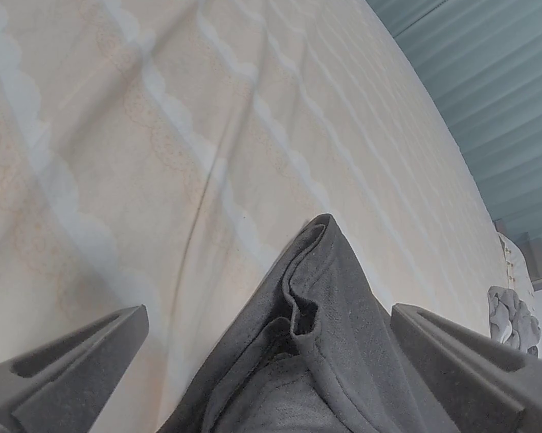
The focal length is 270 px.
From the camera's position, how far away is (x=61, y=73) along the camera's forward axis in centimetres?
9.8

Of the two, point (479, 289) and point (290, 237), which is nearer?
point (290, 237)

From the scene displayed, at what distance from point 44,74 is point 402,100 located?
62.4cm

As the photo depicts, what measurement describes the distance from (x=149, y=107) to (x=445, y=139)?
919mm

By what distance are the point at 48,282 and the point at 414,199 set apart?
404 mm

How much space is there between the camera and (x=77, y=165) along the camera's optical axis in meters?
0.099

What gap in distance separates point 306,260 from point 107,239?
0.108 m

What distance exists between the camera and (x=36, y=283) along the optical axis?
0.259ft

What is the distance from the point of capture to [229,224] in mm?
146

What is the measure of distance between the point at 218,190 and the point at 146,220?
0.146ft

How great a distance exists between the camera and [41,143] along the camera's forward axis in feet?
0.284

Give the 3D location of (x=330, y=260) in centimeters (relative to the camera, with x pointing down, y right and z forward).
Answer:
(2.8, 3.8, 16.9)

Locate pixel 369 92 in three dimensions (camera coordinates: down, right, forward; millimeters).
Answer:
(-195, 160, 380)

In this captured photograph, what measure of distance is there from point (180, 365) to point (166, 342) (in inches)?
0.47

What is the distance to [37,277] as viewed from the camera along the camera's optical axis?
8.0 centimetres

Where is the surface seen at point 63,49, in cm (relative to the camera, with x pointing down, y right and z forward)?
(-8.5, -11.1, 10.0)

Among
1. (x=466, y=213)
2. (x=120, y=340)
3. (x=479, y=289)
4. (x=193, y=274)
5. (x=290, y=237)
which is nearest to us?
(x=120, y=340)

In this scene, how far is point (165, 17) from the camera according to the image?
14.9 centimetres

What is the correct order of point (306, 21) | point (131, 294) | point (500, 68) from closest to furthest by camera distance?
point (131, 294), point (306, 21), point (500, 68)

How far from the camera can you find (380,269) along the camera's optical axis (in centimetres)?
23.8

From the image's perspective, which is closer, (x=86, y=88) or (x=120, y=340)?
(x=120, y=340)

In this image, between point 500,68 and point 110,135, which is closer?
point 110,135

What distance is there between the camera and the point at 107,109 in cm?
11.2
